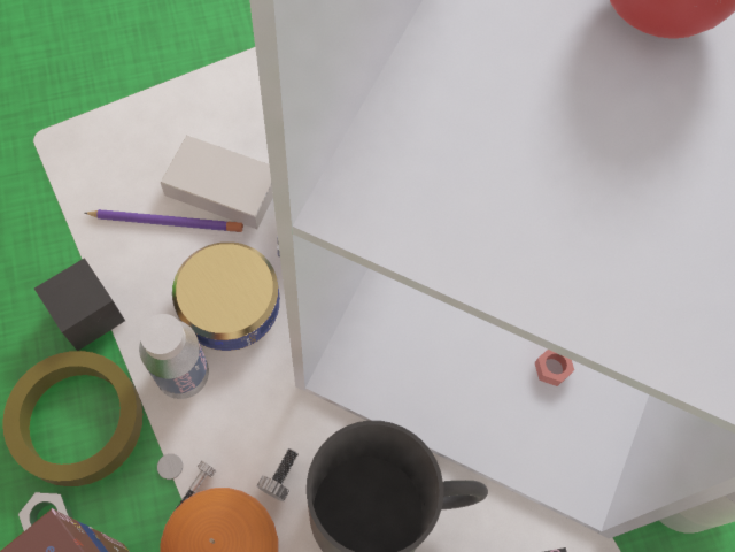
Depth estimate for the nut at (549, 375), please. Use a full sentence. -> Measured from the camera, the nut at (549, 375) is 26.0 inches away.
Distance of the block at (79, 304) from the lens? Use a full sentence. -> From where the picture was taken, the block at (79, 304) is about 25.3 inches away.
How far is the coin at (170, 466) from where the picture was taken? Use a full sentence. -> Looking through the camera, the coin at (170, 466) is about 25.2 inches away.
Is the bolt at (278, 477) nearer the camera than the spot at (105, 82) is? True or false? -> true
At what distance from the camera does the spot at (160, 306) appear? Use a full sentence. -> Seen from the camera, the spot at (160, 306) lies at a depth of 27.3 inches.
How much distance lies between the block at (79, 304) and the spot at (160, 306), point to point? Use a full sentence. -> The 3D distance between the block at (79, 304) and the spot at (160, 306) comes to 2.8 inches.
Is the spot at (641, 515) nearer to the point the photo was taken from than the spot at (618, 447)? True or false? -> true
